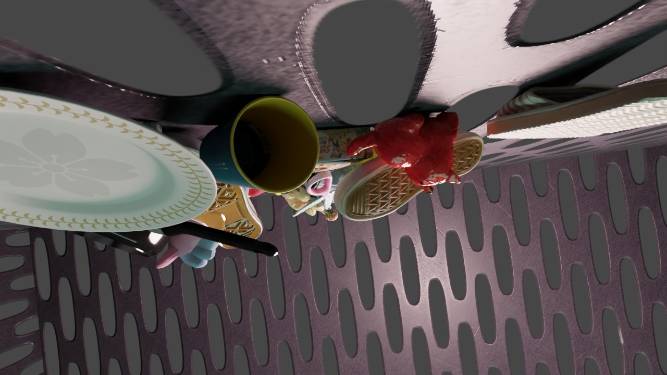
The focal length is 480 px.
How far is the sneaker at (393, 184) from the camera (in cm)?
66.0
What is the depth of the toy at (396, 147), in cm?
55.5
